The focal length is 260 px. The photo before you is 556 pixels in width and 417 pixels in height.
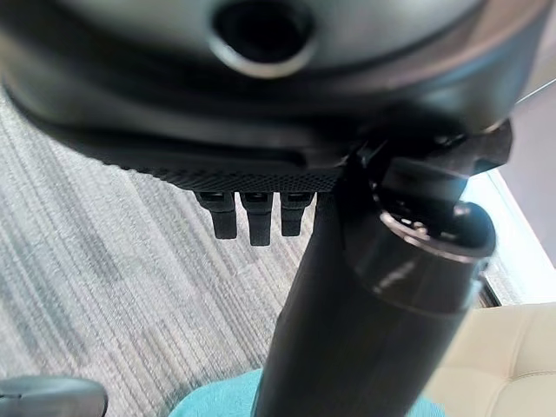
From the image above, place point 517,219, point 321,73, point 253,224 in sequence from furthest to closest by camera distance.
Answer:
point 517,219 → point 253,224 → point 321,73

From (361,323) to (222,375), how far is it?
1.369 feet

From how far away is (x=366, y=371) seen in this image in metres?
0.071

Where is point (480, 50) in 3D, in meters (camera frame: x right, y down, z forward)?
(0.034, -0.030, 0.046)

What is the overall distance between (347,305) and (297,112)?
0.048 m

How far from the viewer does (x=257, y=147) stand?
61mm

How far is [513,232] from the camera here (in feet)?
3.138

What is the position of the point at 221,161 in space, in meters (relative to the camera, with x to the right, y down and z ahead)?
(-0.017, -0.014, 0.066)

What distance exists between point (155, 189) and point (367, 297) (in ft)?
1.453

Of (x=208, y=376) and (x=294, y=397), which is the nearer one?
(x=294, y=397)

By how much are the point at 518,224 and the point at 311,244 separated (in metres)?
1.242

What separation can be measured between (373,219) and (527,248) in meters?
1.307

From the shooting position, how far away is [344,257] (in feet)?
0.221

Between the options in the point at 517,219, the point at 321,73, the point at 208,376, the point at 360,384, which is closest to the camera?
the point at 321,73

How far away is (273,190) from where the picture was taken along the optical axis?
8.4 centimetres

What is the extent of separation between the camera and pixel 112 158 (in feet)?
0.214

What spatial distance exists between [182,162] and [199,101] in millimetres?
19

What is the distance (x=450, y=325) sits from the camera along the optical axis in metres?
0.064

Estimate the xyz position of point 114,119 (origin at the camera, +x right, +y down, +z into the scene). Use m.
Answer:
(-0.038, -0.021, 0.056)

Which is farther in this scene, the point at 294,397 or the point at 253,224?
the point at 253,224

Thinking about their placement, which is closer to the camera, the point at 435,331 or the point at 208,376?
the point at 435,331

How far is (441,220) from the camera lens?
65mm

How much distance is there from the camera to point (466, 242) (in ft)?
0.209
